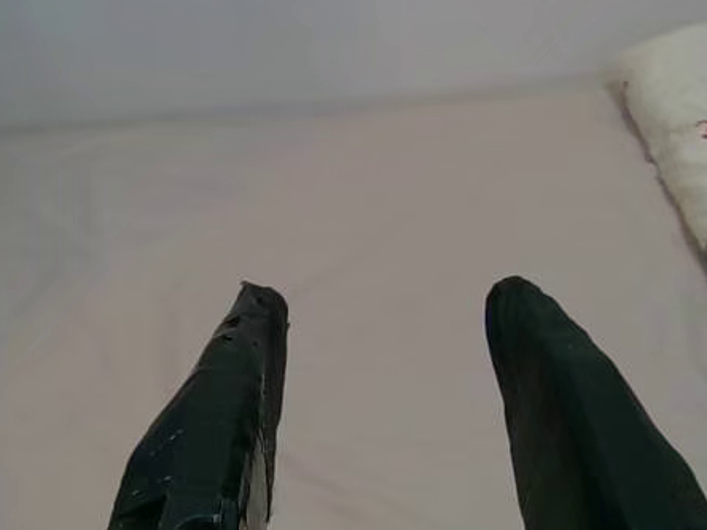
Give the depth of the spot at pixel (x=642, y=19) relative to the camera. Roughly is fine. Approximately 89 cm.
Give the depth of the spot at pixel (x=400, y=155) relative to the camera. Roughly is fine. Approximately 86 cm.
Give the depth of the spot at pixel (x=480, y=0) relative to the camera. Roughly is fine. Approximately 88 cm.
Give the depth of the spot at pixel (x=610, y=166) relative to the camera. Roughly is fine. Approximately 79 cm.
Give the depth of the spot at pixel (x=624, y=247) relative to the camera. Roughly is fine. Approximately 68 cm.
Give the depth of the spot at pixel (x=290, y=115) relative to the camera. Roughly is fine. Approximately 98 cm.
